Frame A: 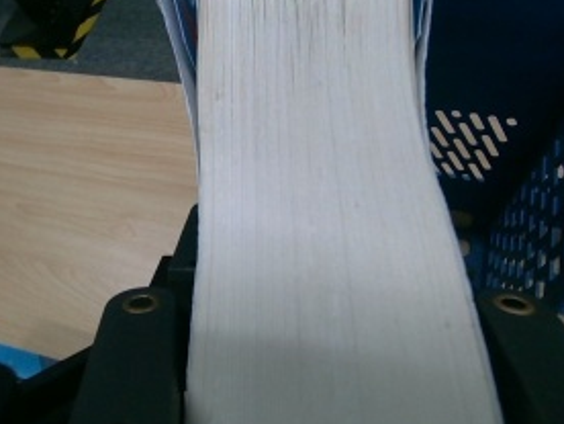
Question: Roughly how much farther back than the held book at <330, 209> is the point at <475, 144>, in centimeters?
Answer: 23.4 centimeters

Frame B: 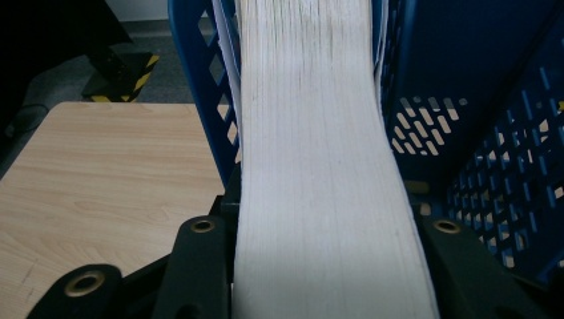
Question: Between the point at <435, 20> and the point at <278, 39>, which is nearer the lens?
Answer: the point at <278, 39>

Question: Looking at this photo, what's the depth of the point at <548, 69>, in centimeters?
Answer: 15.2 centimeters

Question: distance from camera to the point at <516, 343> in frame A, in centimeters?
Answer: 6.6 centimeters

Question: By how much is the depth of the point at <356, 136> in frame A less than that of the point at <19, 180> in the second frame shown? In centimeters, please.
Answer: 36.8 centimeters

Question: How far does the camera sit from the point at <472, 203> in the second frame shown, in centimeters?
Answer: 23.4 centimeters

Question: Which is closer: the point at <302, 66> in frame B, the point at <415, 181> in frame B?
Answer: the point at <302, 66> in frame B

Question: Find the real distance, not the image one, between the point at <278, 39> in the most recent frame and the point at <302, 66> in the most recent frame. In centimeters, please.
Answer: 1.1 centimeters

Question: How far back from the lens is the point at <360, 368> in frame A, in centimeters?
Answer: 6.4 centimeters

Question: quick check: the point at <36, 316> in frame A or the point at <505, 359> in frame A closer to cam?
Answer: the point at <505, 359> in frame A

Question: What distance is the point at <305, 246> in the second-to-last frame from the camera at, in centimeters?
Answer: 7.2 centimeters

